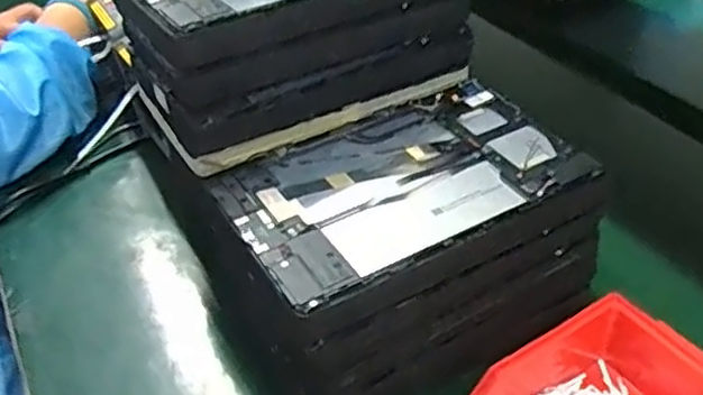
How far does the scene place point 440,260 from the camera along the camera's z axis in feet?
1.48

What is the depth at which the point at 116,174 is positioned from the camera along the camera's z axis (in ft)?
2.56

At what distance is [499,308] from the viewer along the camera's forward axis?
19.91 inches

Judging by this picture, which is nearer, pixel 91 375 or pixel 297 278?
pixel 297 278

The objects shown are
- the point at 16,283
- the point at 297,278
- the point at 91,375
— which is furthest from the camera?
the point at 16,283

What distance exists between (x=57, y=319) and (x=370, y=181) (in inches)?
11.70

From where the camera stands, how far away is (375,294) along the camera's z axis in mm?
437

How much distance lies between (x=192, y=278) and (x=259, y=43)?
9.75 inches

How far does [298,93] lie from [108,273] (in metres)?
0.26

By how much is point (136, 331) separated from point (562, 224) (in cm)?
34.5

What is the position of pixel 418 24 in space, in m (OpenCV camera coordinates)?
(0.051, -0.134, 0.557)

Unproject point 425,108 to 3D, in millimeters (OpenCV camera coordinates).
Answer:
(58, -70, 565)

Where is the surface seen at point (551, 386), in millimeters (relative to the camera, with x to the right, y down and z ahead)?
(145, 137, 522)

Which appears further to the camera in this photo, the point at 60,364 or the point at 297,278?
the point at 60,364

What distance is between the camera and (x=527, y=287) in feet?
1.69

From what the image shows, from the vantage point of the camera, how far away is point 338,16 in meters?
0.52

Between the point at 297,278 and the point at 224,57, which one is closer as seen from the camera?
the point at 297,278

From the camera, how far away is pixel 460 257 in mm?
459

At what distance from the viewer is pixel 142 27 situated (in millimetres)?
517

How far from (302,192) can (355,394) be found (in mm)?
140

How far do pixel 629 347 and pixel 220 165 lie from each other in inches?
13.21

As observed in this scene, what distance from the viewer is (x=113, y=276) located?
0.64 meters

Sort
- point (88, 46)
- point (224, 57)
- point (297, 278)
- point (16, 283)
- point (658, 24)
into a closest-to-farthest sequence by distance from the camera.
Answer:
point (297, 278) < point (224, 57) < point (16, 283) < point (88, 46) < point (658, 24)
